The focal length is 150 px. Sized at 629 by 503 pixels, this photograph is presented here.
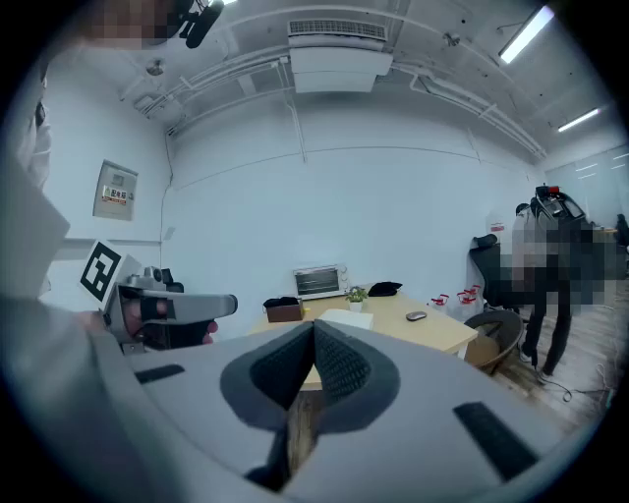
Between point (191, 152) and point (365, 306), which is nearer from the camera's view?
point (365, 306)

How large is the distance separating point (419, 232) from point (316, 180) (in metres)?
1.162

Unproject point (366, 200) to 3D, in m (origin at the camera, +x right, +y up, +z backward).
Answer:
(0.496, 0.459, -1.334)

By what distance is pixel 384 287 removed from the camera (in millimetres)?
1022

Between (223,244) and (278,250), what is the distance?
583 mm

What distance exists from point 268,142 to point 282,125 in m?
0.275

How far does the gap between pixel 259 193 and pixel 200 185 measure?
77.7 centimetres

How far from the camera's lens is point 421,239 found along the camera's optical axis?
133.5 centimetres

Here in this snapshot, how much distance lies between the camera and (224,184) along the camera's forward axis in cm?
134.5

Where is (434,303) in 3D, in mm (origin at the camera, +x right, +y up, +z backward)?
(1240, -559, -1222)

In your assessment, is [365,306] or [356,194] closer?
[365,306]

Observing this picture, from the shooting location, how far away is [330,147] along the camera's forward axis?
1.332 m

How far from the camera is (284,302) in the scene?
34.16 inches

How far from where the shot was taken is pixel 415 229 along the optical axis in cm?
133.4

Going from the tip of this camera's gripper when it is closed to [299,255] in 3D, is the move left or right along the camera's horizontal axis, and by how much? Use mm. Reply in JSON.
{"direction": "left", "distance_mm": 130}

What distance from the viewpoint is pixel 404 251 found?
1337mm

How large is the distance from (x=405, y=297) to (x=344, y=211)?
87.8 centimetres

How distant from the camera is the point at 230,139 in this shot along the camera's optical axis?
134.0 centimetres

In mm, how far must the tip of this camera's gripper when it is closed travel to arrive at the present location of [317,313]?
821

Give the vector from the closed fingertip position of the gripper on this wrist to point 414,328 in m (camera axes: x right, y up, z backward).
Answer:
(0.431, -0.286, -0.405)

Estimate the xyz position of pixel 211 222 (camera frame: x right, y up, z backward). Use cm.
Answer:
(-106.4, 27.4, -134.8)

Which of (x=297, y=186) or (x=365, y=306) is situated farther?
(x=297, y=186)

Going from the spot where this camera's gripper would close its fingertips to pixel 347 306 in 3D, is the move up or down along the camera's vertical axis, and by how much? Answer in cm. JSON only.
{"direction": "down", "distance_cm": 31.9}

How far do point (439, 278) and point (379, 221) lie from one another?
0.966 metres

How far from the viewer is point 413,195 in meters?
1.331
